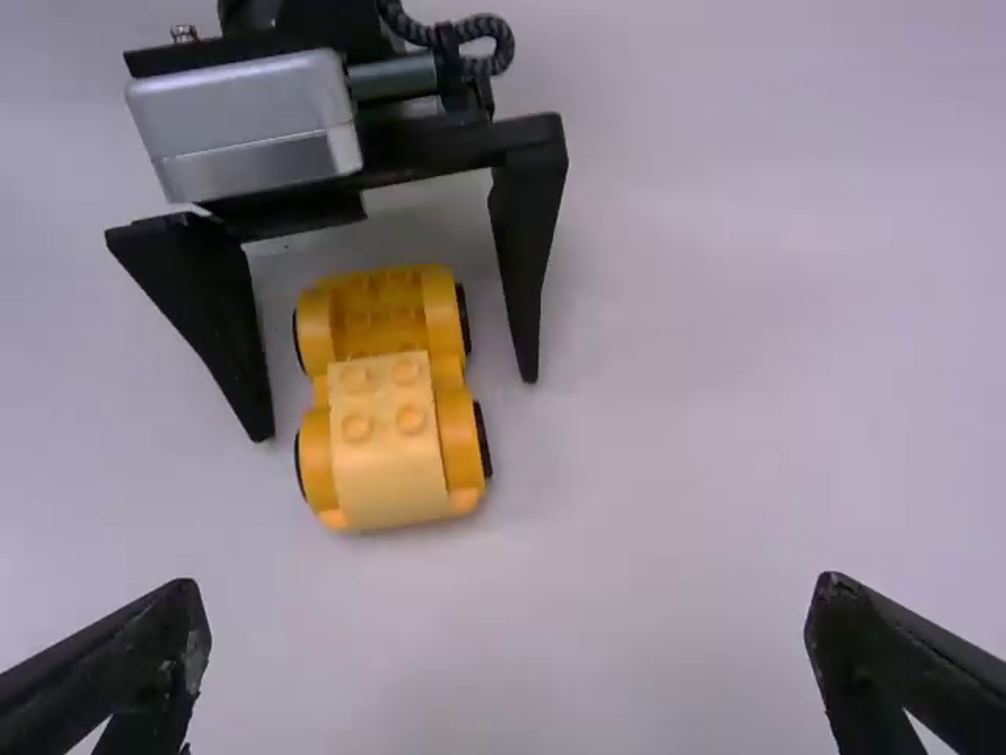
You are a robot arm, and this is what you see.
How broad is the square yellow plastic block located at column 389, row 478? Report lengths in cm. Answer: 3
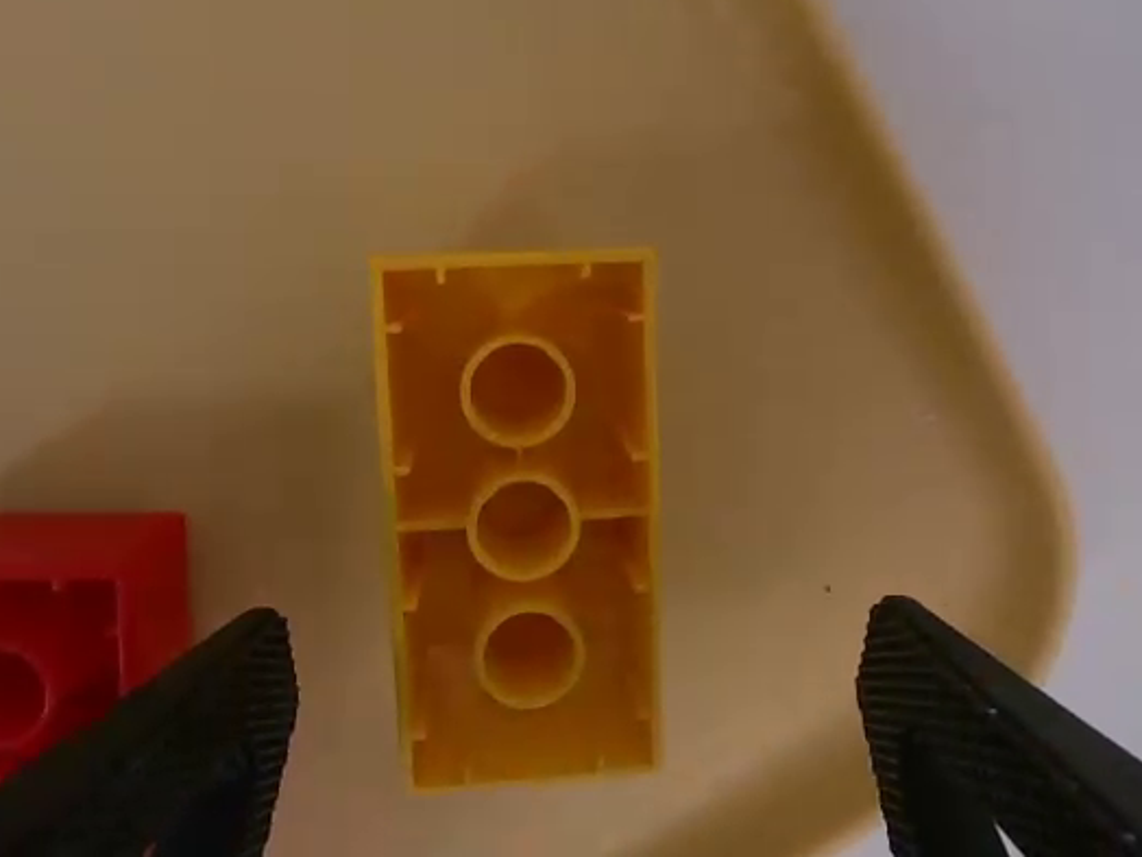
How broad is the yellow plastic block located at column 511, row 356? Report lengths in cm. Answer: 3
